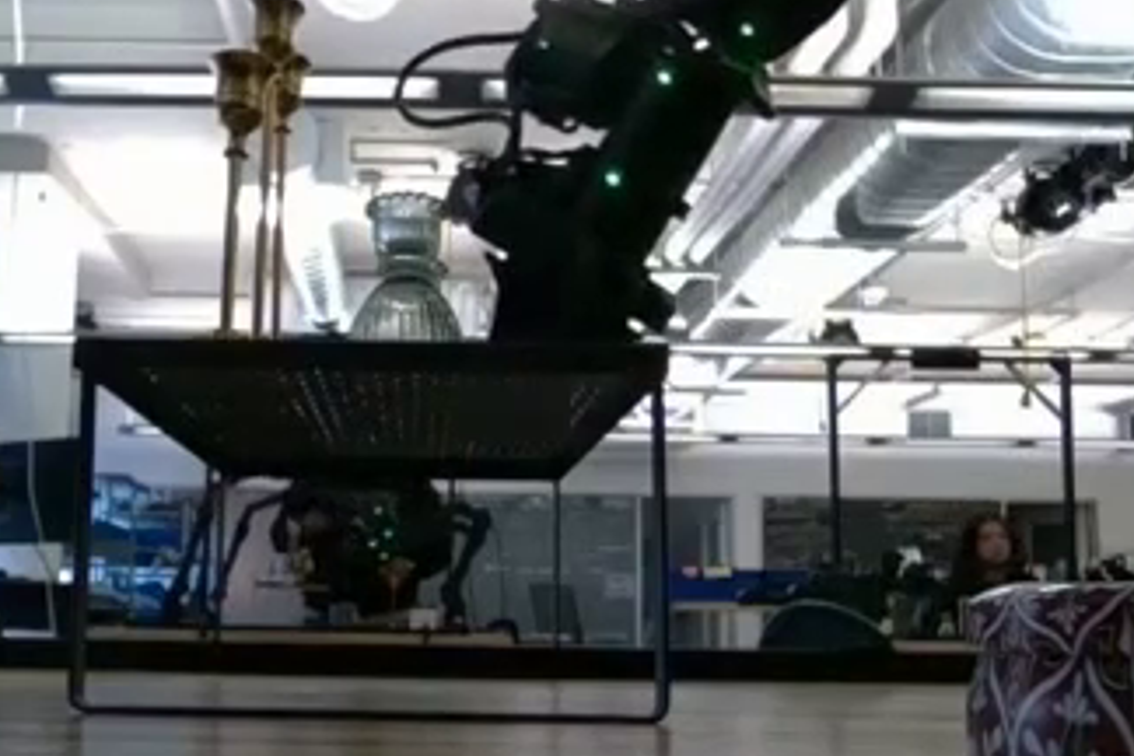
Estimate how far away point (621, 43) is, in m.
0.640
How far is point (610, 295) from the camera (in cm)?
69.8
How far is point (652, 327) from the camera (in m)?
0.707
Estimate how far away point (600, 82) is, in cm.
64.6
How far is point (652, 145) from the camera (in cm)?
61.7
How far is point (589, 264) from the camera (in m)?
0.592
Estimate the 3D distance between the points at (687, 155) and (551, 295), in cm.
11.3
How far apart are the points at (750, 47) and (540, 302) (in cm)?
17.7
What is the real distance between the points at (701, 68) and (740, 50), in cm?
3.5
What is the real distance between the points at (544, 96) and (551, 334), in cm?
15.6
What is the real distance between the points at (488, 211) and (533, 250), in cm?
3.4
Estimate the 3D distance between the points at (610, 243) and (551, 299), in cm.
6.0
